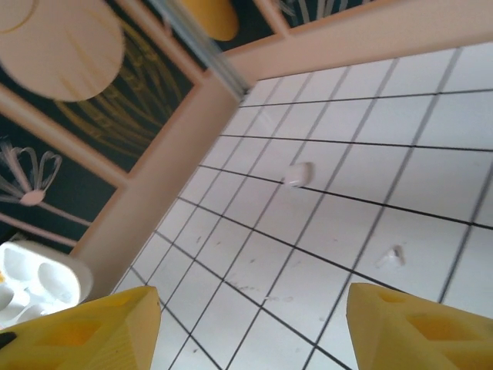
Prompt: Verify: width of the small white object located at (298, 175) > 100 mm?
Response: No

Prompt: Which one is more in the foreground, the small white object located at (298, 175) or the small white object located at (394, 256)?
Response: small white object located at (394, 256)

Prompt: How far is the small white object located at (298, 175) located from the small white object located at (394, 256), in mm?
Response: 217

